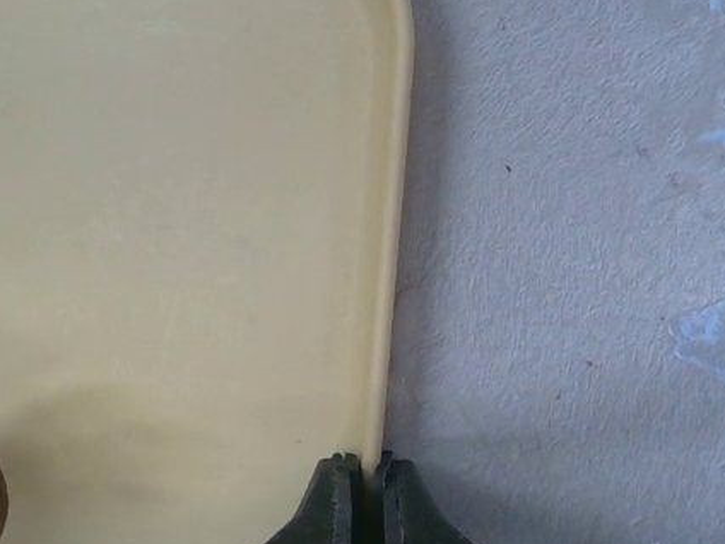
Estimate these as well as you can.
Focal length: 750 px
Query: How far away does the spot at (400, 122) sit from the point where this was shot, in millimetres? Tell me briefly.
Result: Maybe 146mm.
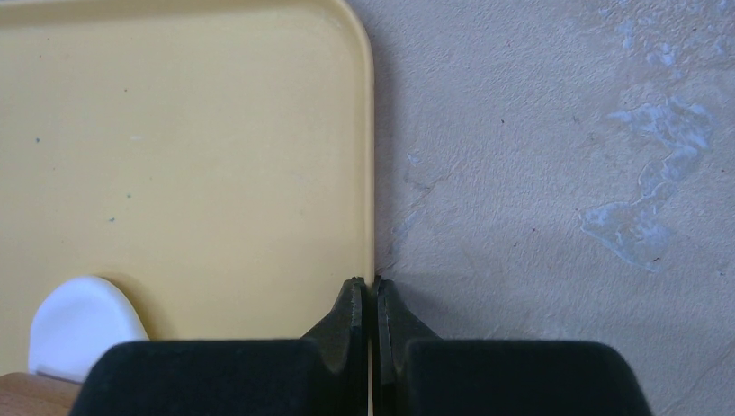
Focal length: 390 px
Query: How far away does the spot at (351, 328) sit from the point where this was shot, in millimetres? Tell me briefly.
Result: Maybe 91mm.
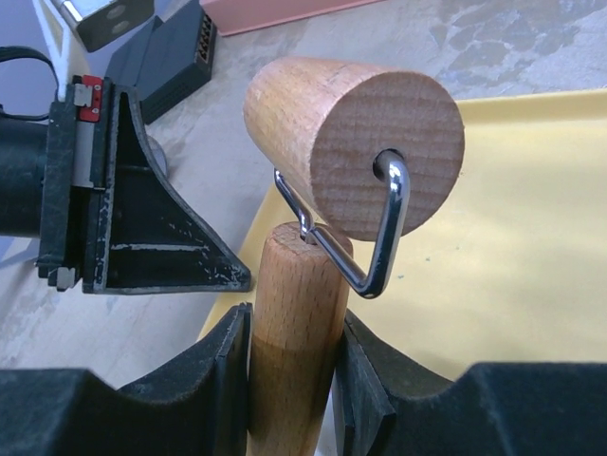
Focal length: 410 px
Query: How far away does the spot at (140, 204) sit from the point where this was shot, in millimetres? Tell me briefly.
Result: Maybe 202mm.
